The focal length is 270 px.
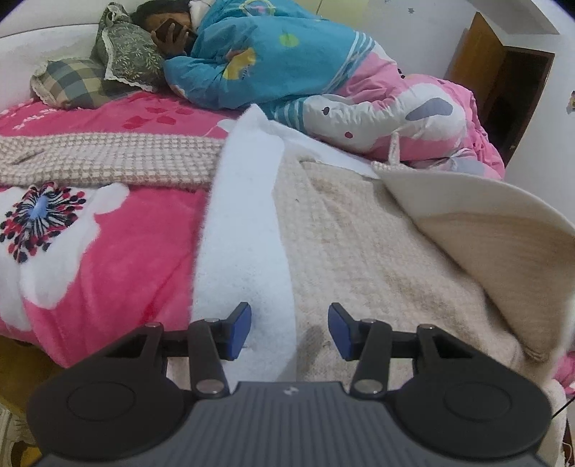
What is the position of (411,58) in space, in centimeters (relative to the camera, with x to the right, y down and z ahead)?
(127.3, -188.8, 195.8)

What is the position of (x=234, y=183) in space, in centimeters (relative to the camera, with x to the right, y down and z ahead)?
(-4.6, -6.5, 25.7)

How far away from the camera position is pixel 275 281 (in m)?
0.189

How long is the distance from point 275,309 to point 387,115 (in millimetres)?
576

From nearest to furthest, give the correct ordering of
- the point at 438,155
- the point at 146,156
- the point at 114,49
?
the point at 146,156 < the point at 114,49 < the point at 438,155

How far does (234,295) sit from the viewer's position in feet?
0.548

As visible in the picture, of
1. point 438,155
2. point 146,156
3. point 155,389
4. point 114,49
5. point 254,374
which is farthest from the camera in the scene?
point 438,155

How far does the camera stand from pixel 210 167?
1.074ft

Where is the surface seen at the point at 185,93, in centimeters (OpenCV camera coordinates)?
(-24.0, -38.9, 56.6)

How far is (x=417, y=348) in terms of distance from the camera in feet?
0.273

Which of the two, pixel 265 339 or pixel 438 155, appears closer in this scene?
pixel 265 339

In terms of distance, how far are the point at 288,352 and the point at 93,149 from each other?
1.141ft

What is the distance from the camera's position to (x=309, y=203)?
1.013ft

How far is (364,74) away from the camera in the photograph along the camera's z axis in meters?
0.639

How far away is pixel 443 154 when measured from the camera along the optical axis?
2.142 feet

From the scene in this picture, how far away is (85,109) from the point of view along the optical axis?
420mm

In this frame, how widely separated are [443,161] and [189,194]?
715 mm

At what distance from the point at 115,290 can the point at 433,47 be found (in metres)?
3.126

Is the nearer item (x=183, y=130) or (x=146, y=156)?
(x=146, y=156)

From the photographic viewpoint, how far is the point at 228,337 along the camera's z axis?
3.98 inches

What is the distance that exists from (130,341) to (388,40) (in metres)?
2.874

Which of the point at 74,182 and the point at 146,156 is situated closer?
the point at 74,182

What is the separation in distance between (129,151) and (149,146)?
0.126ft
